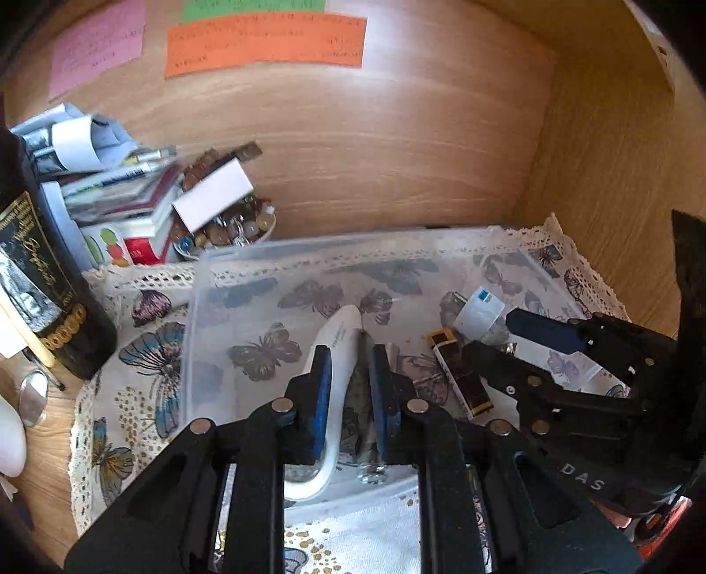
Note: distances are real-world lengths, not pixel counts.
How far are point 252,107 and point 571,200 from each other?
1.431 feet

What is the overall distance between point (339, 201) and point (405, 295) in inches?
5.87

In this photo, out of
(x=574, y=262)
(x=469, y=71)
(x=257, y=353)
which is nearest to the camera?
(x=257, y=353)

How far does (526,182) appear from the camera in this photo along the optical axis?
372 millimetres

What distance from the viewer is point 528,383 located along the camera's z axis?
0.315ft

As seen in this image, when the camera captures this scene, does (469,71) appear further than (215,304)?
Yes

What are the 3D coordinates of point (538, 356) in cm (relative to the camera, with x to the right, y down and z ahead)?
(17.6, 6.7, 20.8)

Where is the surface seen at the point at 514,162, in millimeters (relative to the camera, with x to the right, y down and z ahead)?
(256, -195, 343)

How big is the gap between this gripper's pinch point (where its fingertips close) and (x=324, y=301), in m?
0.111

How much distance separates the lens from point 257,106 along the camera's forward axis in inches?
8.68

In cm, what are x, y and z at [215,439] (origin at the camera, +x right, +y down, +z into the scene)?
(-4.2, 4.7, 6.6)

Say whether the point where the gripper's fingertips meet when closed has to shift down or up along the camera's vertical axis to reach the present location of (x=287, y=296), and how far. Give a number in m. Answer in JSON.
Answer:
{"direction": "up", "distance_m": 0.025}

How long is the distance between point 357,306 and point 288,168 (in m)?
0.172

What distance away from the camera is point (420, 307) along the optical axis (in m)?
0.243

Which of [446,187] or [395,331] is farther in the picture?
[446,187]

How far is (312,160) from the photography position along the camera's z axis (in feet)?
0.920

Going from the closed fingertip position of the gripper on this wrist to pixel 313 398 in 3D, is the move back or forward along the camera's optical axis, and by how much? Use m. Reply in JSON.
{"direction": "back", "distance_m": 0.045}

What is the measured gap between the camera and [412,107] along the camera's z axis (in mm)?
263

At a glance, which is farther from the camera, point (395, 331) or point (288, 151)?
point (288, 151)

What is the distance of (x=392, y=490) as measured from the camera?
0.126 m

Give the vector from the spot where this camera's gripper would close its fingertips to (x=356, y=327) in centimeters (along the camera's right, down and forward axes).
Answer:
(0.2, -0.5, 6.1)

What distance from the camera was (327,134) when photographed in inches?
10.39

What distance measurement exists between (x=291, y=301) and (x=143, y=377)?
0.471ft

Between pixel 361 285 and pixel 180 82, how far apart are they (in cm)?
28.4

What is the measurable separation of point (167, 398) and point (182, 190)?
16.8 centimetres

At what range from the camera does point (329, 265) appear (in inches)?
10.58

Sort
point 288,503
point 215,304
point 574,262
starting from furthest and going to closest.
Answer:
point 574,262 → point 215,304 → point 288,503
